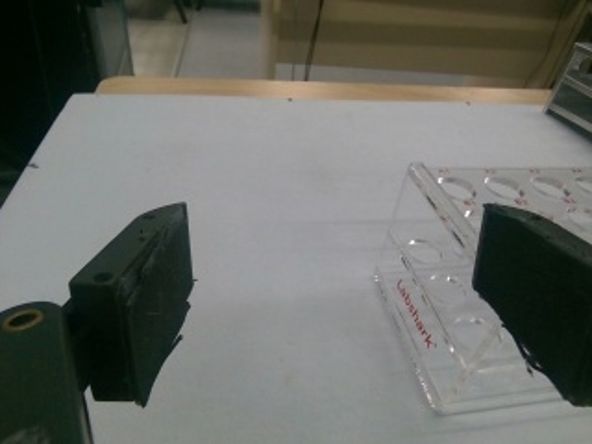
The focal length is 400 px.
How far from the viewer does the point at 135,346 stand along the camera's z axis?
0.067 m

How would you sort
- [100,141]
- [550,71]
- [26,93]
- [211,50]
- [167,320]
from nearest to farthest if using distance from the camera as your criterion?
[167,320]
[100,141]
[26,93]
[550,71]
[211,50]

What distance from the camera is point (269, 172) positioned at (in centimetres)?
29.2

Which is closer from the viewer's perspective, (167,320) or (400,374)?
(167,320)

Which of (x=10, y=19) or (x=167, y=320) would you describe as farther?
(x=10, y=19)

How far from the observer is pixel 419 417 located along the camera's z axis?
6.42 inches

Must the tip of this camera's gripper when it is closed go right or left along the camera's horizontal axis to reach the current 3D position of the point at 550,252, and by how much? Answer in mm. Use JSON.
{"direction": "right", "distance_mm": 42}

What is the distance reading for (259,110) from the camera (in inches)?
14.63

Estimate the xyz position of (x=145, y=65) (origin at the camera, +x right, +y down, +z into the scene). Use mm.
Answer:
(-880, -913, 2314)

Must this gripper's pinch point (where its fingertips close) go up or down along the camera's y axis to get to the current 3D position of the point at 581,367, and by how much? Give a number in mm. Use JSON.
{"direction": "down", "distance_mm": 20}

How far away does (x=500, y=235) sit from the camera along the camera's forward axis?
0.095 m

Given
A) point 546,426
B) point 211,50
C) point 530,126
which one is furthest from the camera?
point 211,50

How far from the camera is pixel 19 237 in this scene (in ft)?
0.708

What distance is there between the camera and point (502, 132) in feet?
1.282

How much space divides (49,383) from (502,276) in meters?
0.092

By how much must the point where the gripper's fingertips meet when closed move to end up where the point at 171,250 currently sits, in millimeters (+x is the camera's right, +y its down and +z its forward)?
(-35, 0, -30)

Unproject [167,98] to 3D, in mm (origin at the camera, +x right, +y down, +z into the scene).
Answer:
(-119, -114, 369)

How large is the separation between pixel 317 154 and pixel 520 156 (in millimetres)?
185

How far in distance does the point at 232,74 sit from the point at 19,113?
135.6 cm

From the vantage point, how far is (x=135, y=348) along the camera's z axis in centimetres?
6.7

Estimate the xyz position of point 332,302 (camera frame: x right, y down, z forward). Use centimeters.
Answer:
(1.8, 4.1, 20.5)

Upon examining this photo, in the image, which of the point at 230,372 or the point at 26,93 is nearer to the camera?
the point at 230,372

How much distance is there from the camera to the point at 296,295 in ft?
0.676

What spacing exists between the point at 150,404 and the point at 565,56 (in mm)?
1956

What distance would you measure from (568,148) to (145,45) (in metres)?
2.780

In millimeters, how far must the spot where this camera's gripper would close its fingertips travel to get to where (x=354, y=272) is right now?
115

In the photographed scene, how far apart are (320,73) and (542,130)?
129.2 centimetres
